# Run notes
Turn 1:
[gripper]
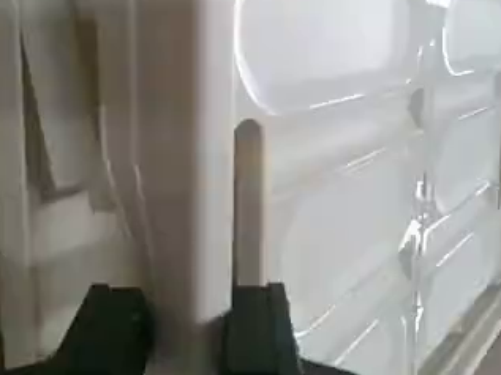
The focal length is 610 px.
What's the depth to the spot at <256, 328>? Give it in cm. 12.5
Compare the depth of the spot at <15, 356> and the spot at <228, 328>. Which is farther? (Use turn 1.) spot at <15, 356>
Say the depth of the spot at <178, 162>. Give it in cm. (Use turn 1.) 11.9
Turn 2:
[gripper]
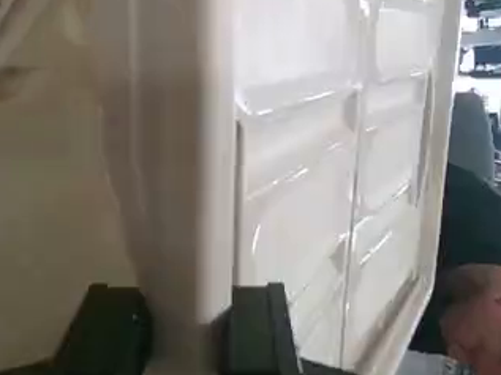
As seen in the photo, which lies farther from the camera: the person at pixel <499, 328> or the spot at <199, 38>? person at pixel <499, 328>
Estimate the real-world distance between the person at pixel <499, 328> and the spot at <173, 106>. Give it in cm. 130.7
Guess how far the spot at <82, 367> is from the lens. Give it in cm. 10.3
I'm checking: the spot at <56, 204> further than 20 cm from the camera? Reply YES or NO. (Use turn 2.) YES
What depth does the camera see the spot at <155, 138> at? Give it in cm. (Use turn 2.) 11.7
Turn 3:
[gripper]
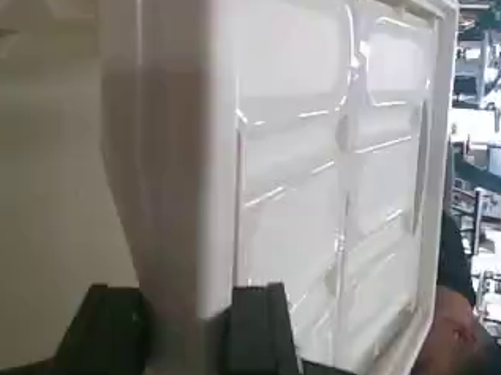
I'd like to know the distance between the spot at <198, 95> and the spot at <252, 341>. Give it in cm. 4.8
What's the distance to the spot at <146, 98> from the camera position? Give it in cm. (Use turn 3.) 11.5
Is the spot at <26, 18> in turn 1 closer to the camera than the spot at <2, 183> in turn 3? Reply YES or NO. YES
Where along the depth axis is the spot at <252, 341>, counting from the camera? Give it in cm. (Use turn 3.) 11.9
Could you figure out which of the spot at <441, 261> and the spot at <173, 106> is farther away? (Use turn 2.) spot at <441, 261>
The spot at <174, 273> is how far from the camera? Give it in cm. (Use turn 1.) 12.6
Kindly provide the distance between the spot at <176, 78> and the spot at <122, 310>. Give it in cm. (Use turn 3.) 4.8
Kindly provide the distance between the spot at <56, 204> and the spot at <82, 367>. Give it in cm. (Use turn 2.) 28.9
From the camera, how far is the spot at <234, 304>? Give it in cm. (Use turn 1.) 13.4
